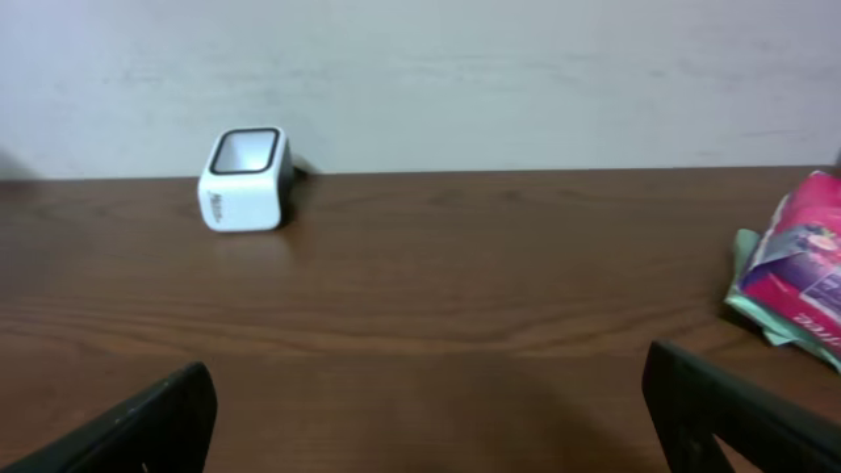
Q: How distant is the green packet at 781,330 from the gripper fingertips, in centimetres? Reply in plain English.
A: Straight-line range from the fingertips to the green packet at 781,330: 33.4 centimetres.
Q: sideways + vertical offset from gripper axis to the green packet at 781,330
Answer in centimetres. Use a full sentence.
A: To line the gripper up with the green packet at 781,330 in its own frame, it should move 25.9 centimetres right and 11.6 centimetres down.
